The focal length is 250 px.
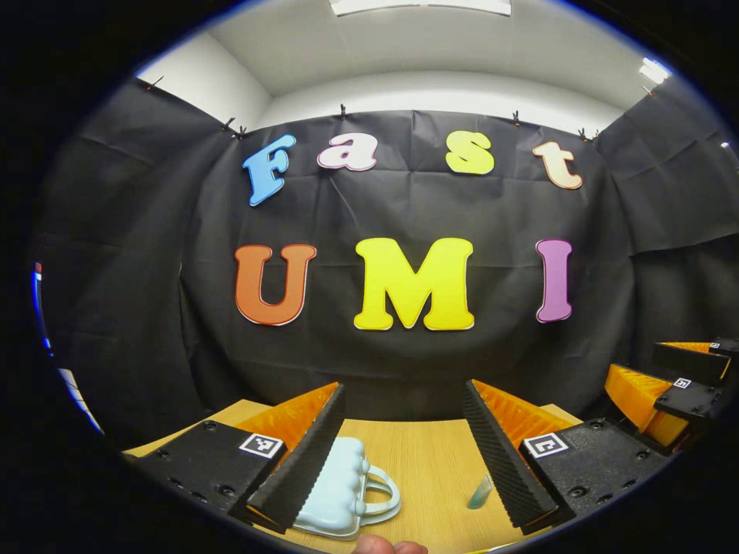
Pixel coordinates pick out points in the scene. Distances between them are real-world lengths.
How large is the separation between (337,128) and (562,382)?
4.370 feet

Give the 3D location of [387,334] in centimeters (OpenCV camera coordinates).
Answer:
(4.7, 18.0, 66.5)

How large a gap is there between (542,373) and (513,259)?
0.44 metres

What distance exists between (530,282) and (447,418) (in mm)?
545

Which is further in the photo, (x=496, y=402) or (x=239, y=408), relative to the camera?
(x=239, y=408)

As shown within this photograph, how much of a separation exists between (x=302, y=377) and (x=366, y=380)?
202 millimetres

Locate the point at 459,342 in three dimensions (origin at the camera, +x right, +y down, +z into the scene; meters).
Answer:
(0.249, 0.211, 0.634)

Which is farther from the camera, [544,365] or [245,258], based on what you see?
[245,258]

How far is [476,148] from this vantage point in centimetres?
69.0

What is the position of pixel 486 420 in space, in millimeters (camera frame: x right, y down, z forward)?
(51, 77, 87)

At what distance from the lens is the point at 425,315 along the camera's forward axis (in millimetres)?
657

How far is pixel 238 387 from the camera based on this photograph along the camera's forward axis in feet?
2.38

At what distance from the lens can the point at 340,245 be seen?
2.364 feet

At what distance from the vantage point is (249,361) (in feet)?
2.37

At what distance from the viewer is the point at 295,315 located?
0.72m

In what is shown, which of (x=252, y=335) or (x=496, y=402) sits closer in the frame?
(x=496, y=402)

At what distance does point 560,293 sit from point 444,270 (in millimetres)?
391

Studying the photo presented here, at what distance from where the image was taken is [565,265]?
0.60 metres

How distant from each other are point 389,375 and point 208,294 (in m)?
0.69

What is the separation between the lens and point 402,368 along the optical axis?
65.1 centimetres

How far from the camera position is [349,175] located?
0.74 m
